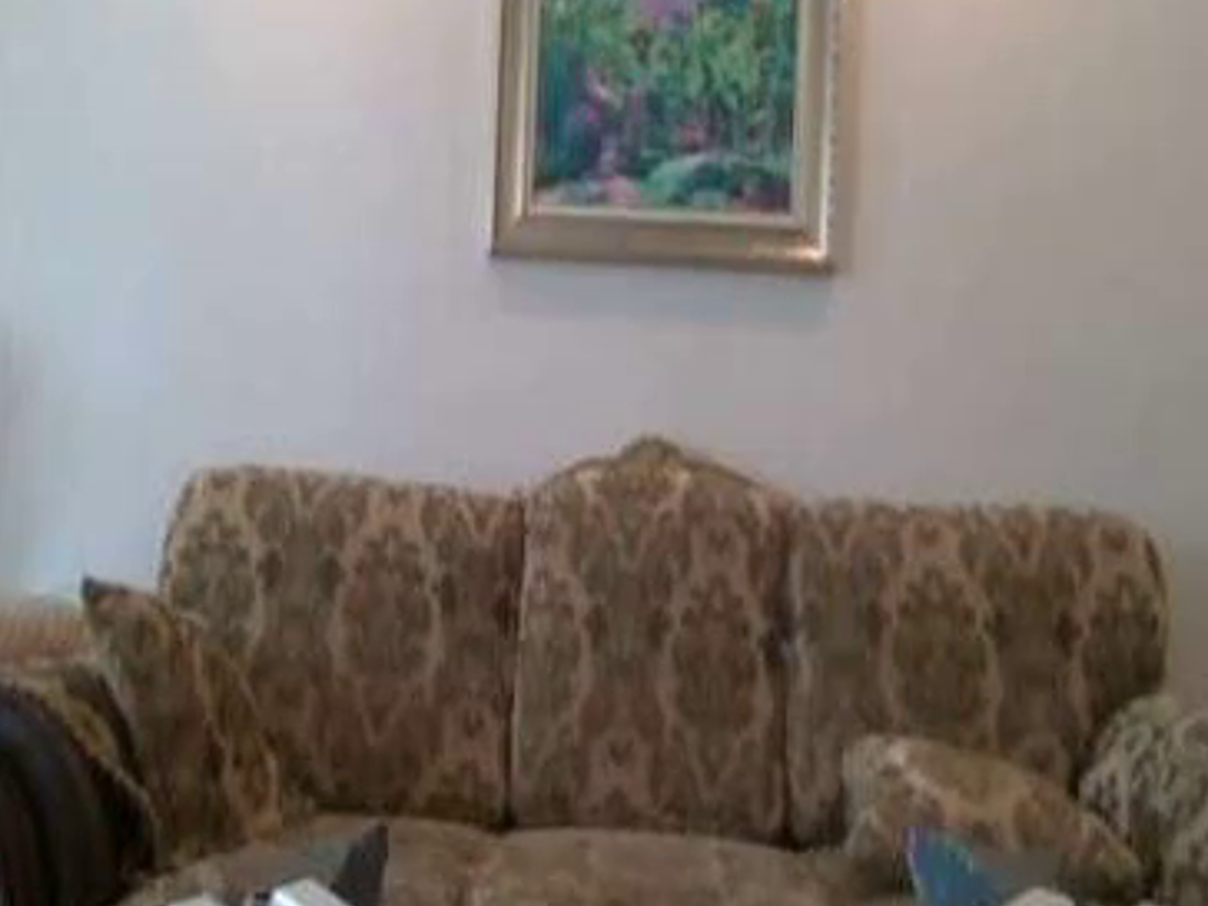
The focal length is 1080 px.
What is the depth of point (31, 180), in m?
2.555
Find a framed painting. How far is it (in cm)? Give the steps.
Pixel: (672, 77)
Edges: (500, 73), (841, 85)
Span in pixels = √((841 − 500)² + (85 − 73)²) = 341 px
Physical span ≈ 78.5 cm
Distance from the camera = focal length × physical span / span in pixels = 1080 × 78.5 / 341 = 248.6 cm
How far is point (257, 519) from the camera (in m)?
2.212
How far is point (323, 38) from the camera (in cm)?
254.0
